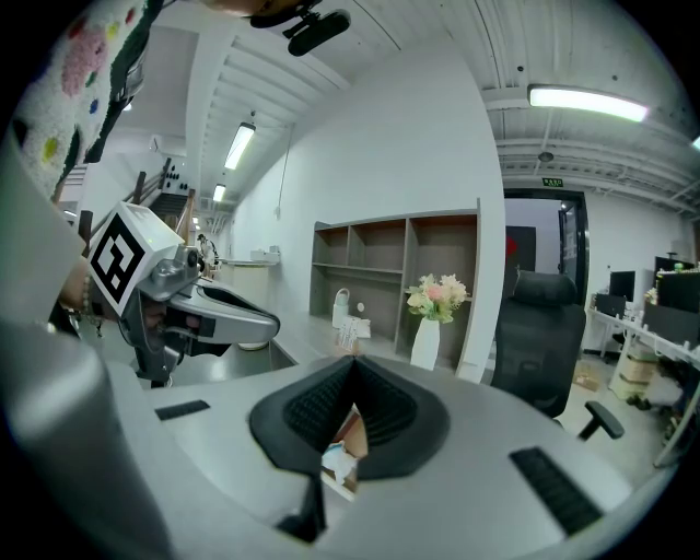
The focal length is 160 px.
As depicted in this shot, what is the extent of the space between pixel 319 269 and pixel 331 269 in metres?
0.078

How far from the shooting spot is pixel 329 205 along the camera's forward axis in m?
1.093

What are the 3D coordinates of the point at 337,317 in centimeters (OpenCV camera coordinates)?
(-9.0, 22.1, 87.0)

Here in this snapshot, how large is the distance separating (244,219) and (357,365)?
12.800 feet

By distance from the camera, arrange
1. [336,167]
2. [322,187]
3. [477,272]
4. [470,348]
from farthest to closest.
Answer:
[322,187] → [336,167] → [470,348] → [477,272]

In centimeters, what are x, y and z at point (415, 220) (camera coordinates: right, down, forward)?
(23.9, -22.2, 60.6)

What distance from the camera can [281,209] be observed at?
5.457ft

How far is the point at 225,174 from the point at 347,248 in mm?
4097

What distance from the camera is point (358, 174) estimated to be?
36.02 inches

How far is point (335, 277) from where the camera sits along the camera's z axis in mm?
1053

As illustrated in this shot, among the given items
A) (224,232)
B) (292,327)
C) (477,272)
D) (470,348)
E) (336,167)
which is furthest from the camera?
(224,232)

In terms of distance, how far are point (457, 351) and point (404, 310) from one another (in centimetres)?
28.3

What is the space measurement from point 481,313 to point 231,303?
2.367 feet

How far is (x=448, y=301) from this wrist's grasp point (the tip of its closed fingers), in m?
0.391

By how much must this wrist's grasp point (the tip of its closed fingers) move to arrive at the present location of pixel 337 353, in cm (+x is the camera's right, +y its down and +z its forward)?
(-5.8, 24.8, 50.1)

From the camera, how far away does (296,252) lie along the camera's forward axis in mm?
1393

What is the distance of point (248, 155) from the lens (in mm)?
2330

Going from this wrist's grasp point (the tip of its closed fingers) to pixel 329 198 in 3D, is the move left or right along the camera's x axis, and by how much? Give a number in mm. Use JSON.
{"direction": "left", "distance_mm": 166}

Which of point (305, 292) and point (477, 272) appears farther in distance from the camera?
point (305, 292)

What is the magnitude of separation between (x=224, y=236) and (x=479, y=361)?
6249 mm

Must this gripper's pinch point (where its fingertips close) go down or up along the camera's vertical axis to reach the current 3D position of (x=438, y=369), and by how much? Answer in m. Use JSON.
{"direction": "down", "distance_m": 0.282}

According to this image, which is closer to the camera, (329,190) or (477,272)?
(477,272)

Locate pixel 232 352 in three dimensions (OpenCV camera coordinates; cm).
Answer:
(-103.1, 64.4, 113.7)

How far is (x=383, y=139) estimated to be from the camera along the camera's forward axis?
0.784 metres

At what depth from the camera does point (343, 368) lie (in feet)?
0.311

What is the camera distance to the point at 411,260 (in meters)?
0.642

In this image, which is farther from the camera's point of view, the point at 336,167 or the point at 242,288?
the point at 242,288
